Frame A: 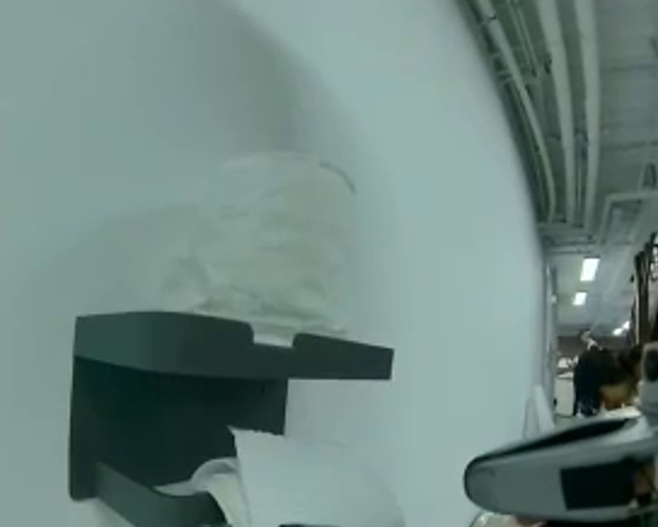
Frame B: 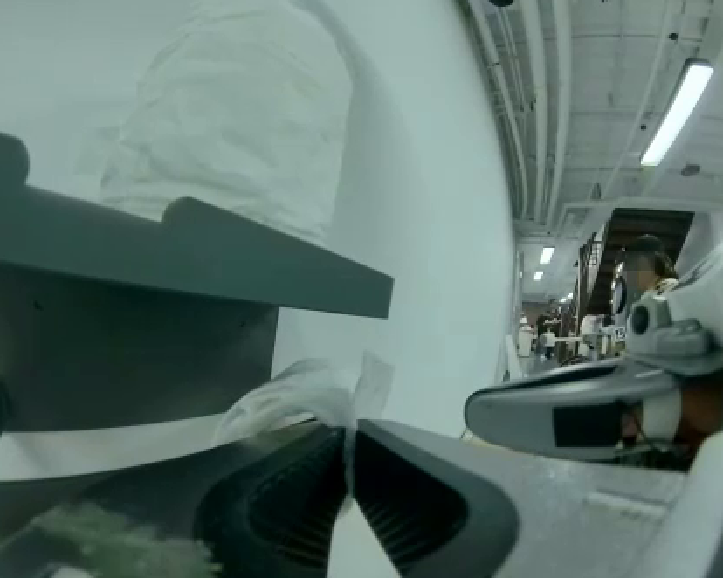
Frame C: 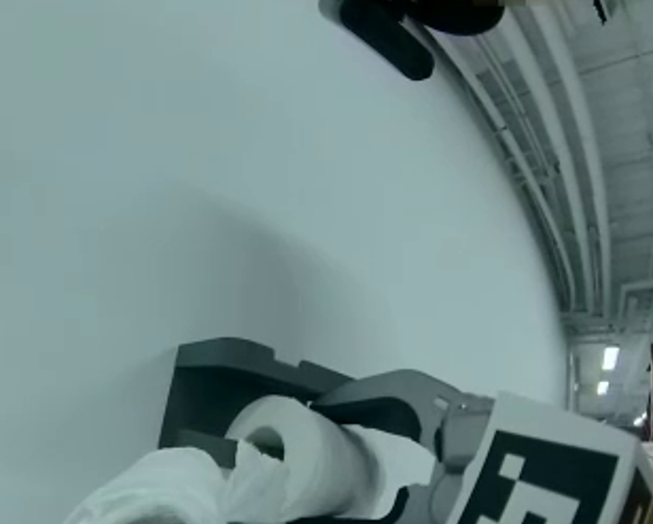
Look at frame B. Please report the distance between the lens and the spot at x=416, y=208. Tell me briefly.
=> The spot at x=416, y=208 is at a depth of 39.3 centimeters.
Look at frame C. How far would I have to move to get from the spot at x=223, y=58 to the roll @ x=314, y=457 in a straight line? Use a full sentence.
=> Going straight from the spot at x=223, y=58 to the roll @ x=314, y=457 covers 47.9 centimeters.
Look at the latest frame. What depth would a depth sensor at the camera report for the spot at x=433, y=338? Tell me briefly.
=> The depth of the spot at x=433, y=338 is 63.9 centimeters.
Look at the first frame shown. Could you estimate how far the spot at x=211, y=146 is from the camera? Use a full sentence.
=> The estimated depth of the spot at x=211, y=146 from the camera is 23.8 centimeters.
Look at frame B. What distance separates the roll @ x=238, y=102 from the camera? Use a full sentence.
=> The distance between the lens and the roll @ x=238, y=102 is 6.2 centimeters.
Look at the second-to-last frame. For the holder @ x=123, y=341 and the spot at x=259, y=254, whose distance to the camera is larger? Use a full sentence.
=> Seen from the camera, of the holder @ x=123, y=341 and the spot at x=259, y=254 the further one is the holder @ x=123, y=341.
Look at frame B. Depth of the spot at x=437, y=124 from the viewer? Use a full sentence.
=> From where the picture was taken, the spot at x=437, y=124 is about 48.7 centimeters away.
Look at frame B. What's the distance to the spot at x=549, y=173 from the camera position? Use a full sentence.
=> The camera sees the spot at x=549, y=173 at a depth of 215.3 centimeters.
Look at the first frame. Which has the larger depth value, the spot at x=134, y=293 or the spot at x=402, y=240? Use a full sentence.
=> Ranking the spot at x=134, y=293 and the spot at x=402, y=240 by depth, the farther comes out as the spot at x=402, y=240.
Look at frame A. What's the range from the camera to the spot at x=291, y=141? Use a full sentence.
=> The distance from the camera to the spot at x=291, y=141 is 31.1 centimeters.
